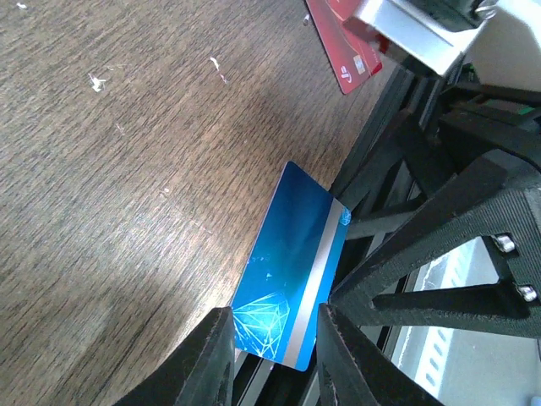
Move the end effector until it points at the red VIP card located at (353, 59) — how far in each direction, sideways and vertical? (Unit: inches) Positive means right and down.

[1.9, -2.7]

How far laterally do the gripper fingers have to travel to be aligned with the blue credit card located at (290, 270)? (Unit: inches) Count right as positive.

0.3

With 4.2 inches more along my pointing direction, would I still be short of the red VIP card located at (353, 59)?

Yes

